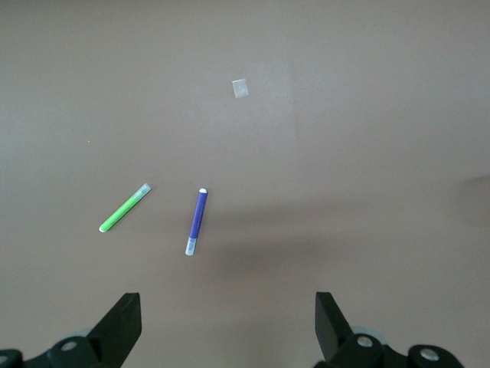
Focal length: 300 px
how far should the hand go to the side and up or down to be in front of the purple pen at (203,192)
(in centimetres) Answer: Left: 7.3 centimetres, up: 1.9 centimetres.
Depth to the purple pen at (203,192), please. (in centimetres) Answer: About 55.6 centimetres.
